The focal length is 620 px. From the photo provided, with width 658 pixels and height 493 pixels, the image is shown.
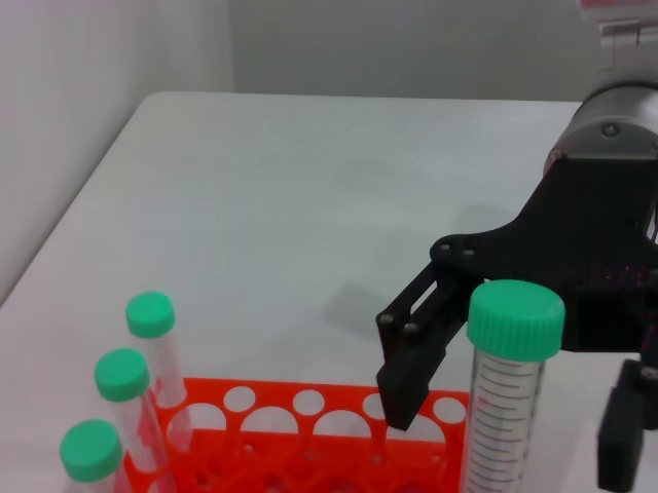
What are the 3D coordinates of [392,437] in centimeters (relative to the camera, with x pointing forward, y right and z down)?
(39.6, 4.4, 11.8)

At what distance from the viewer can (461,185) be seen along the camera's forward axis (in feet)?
2.049

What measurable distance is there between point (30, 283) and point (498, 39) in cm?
81.0

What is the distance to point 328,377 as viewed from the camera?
435mm

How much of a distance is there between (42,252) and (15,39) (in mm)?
177

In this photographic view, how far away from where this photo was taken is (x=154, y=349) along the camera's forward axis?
0.298 metres

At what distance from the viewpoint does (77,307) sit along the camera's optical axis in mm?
492

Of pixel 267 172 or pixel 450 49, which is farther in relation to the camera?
pixel 450 49

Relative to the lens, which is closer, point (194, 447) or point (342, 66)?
point (194, 447)

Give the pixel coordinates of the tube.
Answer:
(506, 402)

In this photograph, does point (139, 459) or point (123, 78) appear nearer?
point (139, 459)

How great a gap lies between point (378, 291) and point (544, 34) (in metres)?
0.695

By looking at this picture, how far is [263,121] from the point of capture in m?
0.733

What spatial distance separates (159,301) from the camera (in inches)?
11.81

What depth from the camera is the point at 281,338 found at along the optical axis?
464 mm

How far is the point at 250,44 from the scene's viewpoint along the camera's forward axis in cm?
107.0

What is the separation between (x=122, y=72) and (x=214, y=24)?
0.367m

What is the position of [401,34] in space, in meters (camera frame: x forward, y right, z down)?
(1.026, 0.129, -0.351)
